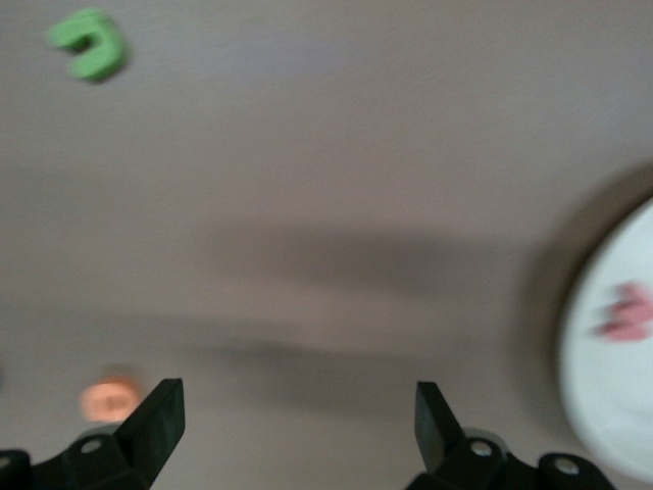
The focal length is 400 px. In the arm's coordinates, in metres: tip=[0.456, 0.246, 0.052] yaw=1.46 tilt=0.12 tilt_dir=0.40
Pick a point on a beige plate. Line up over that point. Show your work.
Beige plate: at (613, 408)
Spot straight below the gripper: (302, 328)
Offset right in the image: about 0.192 m
Offset up in the image: about -0.061 m
Image right, in the arm's axes = (cos(yaw), sin(yaw)) = (cos(1.46), sin(1.46)) = (0.111, 0.994)
Image up, in the arm's axes = (-sin(yaw), cos(yaw)) = (-0.994, 0.111)
Move = offset right * image right + offset up * image up = 0.192 * (0.111, 0.994) + (-0.061) * (-0.994, 0.111) = (0.082, 0.184) m
Goal = tip + move = (0.456, 0.246) + (0.082, 0.184) = (0.538, 0.430) m
Distance to move = sqrt(0.082^2 + 0.184^2) = 0.201 m
Lined up already (within 0.02 m)? 0.201 >= 0.02, so no
